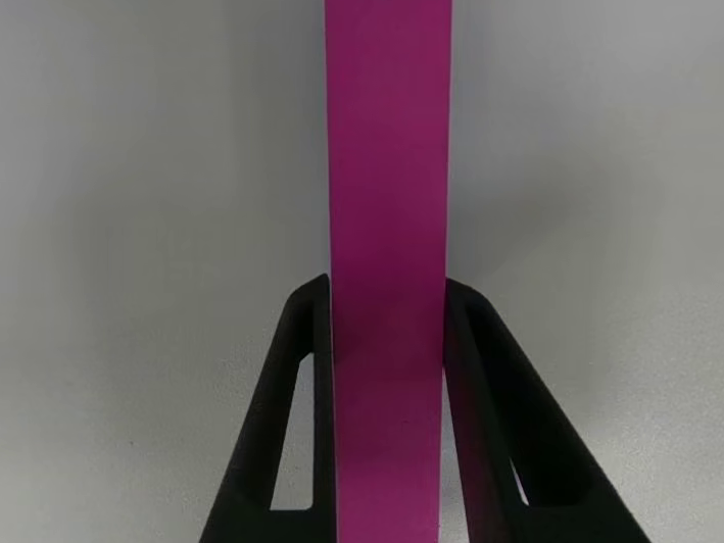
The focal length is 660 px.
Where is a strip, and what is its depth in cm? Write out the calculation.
Location: (387, 221)
Edge pixels: (331, 294), (445, 294)
Span in the image = 445 − 331 = 114 px
Real span ≈ 1.9 cm
Distance from the camera = focal length × real span ÷ span in the image = 660 × 1.9 ÷ 114 = 11.0 cm
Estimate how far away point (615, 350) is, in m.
0.134
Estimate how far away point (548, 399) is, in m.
0.094
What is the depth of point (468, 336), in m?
0.104
